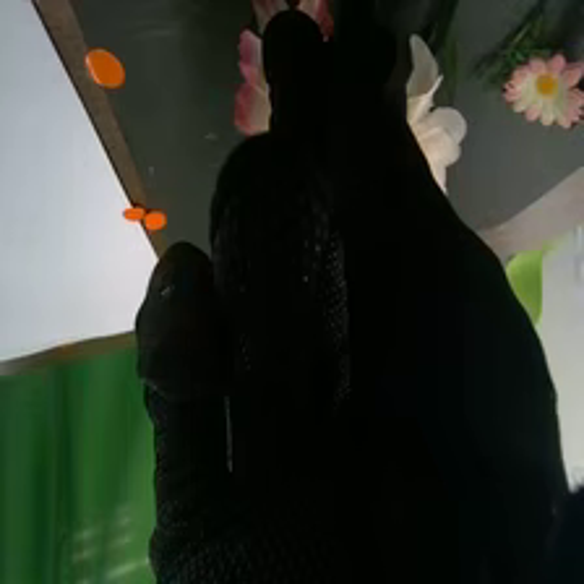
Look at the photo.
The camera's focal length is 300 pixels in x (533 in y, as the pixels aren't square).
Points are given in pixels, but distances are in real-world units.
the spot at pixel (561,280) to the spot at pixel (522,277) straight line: 0.9 ft.
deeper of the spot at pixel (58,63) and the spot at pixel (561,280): The spot at pixel (561,280).
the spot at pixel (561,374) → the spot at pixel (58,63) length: 11.2 ft.
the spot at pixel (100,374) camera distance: 4.0 ft.
